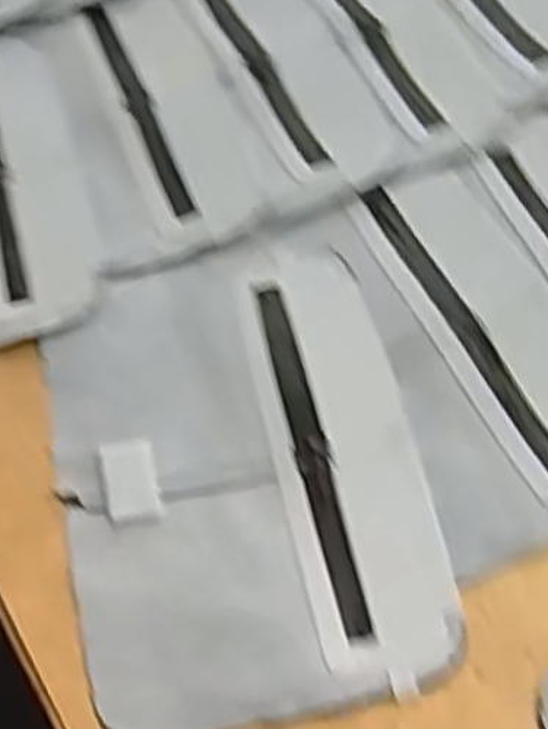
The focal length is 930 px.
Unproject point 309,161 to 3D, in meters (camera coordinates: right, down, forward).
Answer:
(0.015, -0.088, 0.433)

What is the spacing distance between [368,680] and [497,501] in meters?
0.08

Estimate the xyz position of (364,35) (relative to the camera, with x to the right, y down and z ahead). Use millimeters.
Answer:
(43, -155, 478)

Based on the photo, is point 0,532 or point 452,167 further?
point 452,167

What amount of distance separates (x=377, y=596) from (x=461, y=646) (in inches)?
1.28

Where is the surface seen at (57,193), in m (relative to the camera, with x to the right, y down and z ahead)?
(-0.095, -0.073, 0.421)

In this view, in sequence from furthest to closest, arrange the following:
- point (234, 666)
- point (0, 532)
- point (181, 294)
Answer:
point (181, 294) → point (0, 532) → point (234, 666)

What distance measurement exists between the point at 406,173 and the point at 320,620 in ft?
0.69

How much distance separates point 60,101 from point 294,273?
5.75 inches

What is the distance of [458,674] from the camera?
1.000ft

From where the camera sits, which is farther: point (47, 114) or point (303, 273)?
point (47, 114)

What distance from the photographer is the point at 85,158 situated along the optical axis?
43.0 centimetres

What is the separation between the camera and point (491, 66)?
464 mm

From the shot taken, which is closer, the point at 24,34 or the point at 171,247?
the point at 171,247

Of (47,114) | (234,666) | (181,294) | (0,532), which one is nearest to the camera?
(234,666)

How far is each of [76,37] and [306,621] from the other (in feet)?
1.04

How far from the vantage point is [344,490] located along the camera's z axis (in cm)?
33.9

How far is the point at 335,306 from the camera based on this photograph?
0.39 meters

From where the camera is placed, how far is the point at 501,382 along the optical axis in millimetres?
372

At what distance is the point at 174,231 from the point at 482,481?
6.62 inches

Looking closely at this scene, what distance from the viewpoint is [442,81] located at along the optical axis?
18.15 inches

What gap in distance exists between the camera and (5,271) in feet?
1.29

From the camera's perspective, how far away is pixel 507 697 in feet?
0.98
